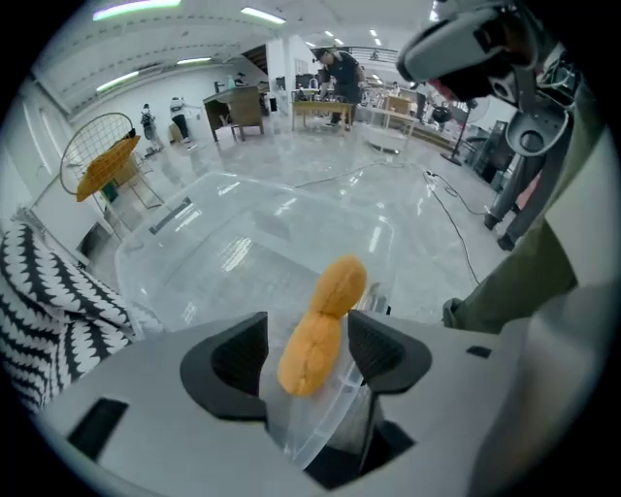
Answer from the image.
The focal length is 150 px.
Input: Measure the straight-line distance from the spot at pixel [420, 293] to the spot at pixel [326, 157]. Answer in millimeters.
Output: 1222
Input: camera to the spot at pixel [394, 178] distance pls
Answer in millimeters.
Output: 972
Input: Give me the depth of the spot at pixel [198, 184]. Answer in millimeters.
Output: 413
